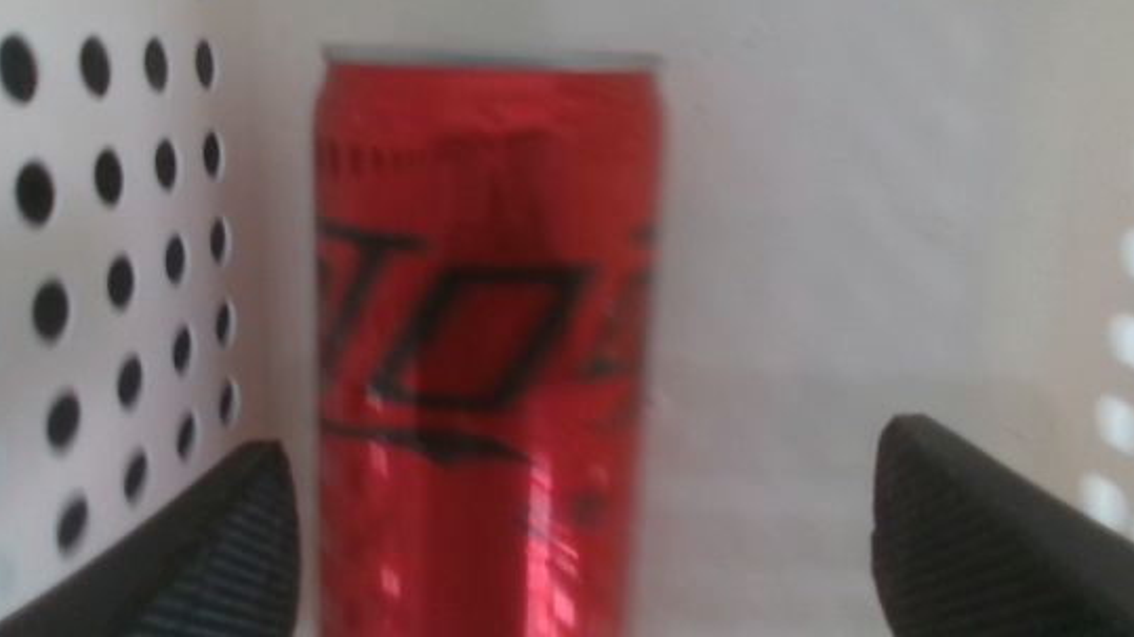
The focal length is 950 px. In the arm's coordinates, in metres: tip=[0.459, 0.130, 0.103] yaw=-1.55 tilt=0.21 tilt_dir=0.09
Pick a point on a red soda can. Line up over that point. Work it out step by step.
Red soda can: at (489, 335)
Where the gripper would land: (591, 407)
Offset right in the picture ~ -0.016 m
Offset up in the picture ~ 0.014 m
Picture right, in the arm's axes = (cos(yaw), sin(yaw)) = (cos(-1.55), sin(-1.55)) = (0.021, -1.000)
Picture up, in the arm's axes = (-sin(yaw), cos(yaw)) = (1.000, 0.021)
Move = offset right * picture right + offset up * picture up = -0.016 * (0.021, -1.000) + 0.014 * (1.000, 0.021) = (0.014, 0.016) m
New position = tip + move = (0.459, 0.130) + (0.014, 0.016) = (0.473, 0.146) m
Length of the move = sqrt(0.014**2 + 0.016**2) = 0.021 m
Lined up before moving (within 0.02 m)? 0.021 >= 0.02, so no
